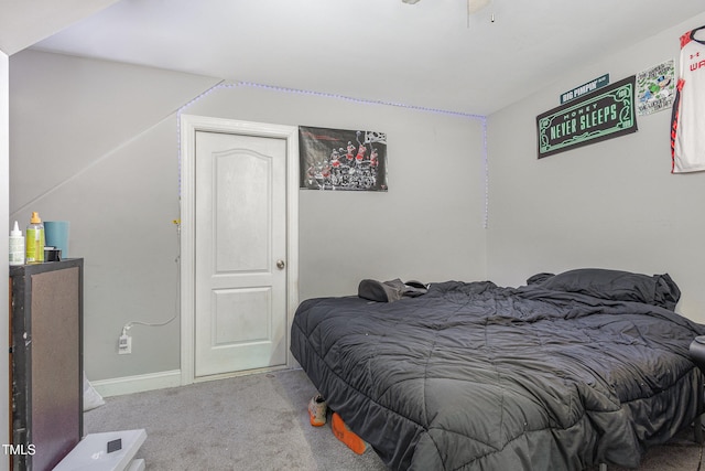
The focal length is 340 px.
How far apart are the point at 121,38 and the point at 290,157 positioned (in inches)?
53.4

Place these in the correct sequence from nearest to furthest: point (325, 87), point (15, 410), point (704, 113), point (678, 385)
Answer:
point (15, 410) < point (678, 385) < point (704, 113) < point (325, 87)

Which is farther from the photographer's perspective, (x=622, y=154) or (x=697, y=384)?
(x=622, y=154)

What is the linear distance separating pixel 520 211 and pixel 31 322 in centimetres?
348

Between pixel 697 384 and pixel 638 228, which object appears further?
pixel 638 228

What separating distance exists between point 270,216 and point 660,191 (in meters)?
2.82

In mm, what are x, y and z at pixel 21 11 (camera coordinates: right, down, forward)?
(-1087, -734, 1108)

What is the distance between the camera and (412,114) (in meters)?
3.38

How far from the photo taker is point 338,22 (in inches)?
80.6

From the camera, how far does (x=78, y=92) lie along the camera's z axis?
235cm

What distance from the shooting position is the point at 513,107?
331 centimetres

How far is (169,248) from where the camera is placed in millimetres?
2613

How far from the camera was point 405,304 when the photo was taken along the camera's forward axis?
241 centimetres

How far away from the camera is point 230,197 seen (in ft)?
9.25

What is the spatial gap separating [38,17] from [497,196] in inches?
139

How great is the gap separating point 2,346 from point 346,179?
2463 mm

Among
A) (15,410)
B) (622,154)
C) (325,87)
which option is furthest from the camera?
(325,87)

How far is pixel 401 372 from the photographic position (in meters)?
1.28

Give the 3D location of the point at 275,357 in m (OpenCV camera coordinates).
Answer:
(-0.66, 1.06, 2.92)

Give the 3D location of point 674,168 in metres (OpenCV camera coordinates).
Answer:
(2.00, -0.42, 2.10)

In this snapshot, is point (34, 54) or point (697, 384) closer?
point (697, 384)

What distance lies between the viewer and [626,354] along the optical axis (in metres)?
1.42

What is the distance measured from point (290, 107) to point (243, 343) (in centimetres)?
207
